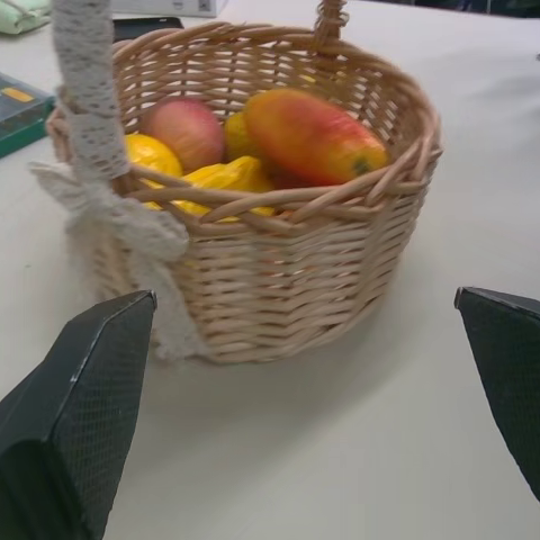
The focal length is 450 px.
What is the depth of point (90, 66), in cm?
13.5
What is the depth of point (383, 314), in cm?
26.6
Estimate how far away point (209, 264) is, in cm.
17.8
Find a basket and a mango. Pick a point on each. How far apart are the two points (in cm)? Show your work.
Basket: pixel (268, 287), depth ≈ 18.9 cm
Mango: pixel (313, 140), depth ≈ 23.6 cm
Difference in the image plane ≈ 8.1 cm
Depth difference = 23.6 - 18.9 = 4.7 cm
Total distance = √(difference in the image plane² + depth difference²) = √(8.1² + 4.7²) = 9.4 cm
